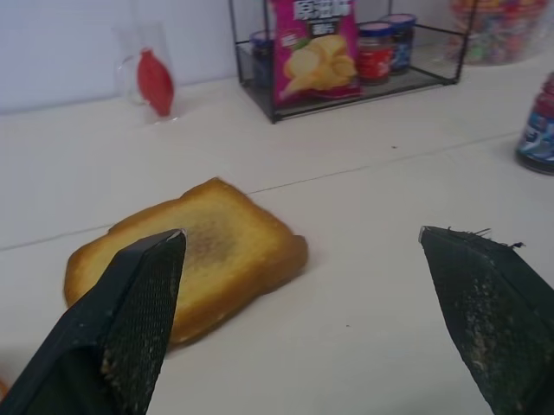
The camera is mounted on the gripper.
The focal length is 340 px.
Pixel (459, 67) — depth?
53.6 centimeters.
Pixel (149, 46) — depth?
44.4 centimeters.
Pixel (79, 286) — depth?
21.3 centimeters.
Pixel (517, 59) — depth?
57.2 centimeters.
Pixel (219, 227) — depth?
24.5 centimeters.
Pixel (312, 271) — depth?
24.3 centimeters.
